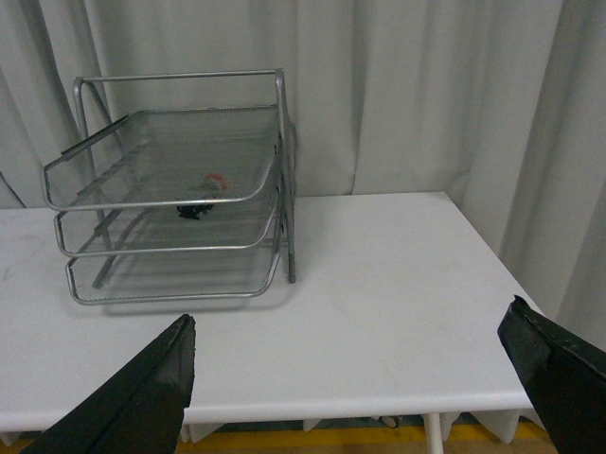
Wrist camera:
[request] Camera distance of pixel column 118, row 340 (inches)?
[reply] Around 17.7 inches.
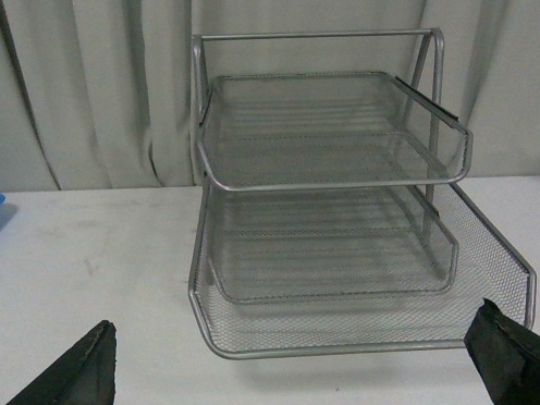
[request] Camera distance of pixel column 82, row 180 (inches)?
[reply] Around 28.5 inches.
